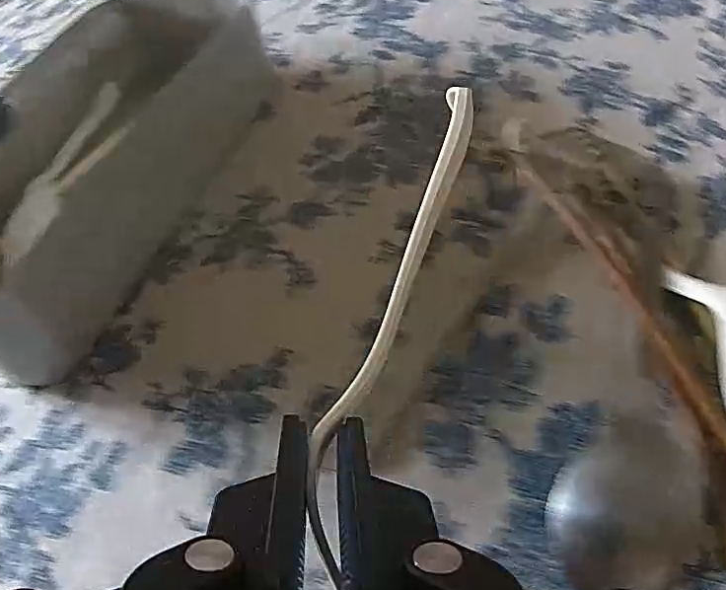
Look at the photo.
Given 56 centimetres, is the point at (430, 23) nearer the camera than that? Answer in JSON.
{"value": true}

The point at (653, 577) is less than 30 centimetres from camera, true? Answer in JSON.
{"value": true}

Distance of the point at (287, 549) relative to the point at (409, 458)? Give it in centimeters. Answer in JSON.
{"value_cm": 9.7}

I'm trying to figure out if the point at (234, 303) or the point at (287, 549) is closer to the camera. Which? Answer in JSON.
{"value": "point at (287, 549)"}

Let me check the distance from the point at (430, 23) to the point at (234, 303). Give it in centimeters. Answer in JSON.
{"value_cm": 20.2}

